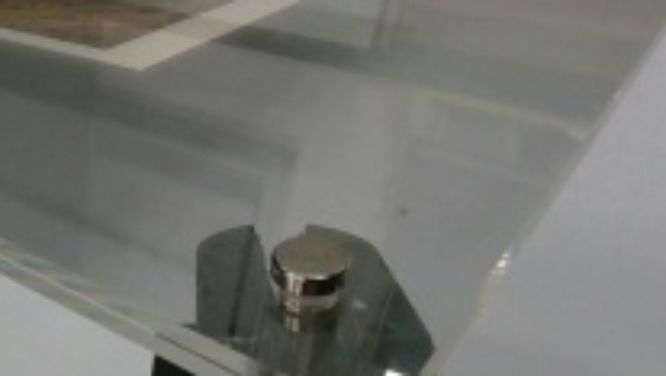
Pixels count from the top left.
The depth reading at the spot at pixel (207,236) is 81 millimeters.
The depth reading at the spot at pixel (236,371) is 64 millimeters.
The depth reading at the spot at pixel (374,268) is 79 millimeters.
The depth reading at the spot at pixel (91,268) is 74 millimeters.
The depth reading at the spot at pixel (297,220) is 85 millimeters.
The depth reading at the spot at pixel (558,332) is 151 millimeters.
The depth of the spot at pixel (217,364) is 65 millimeters.
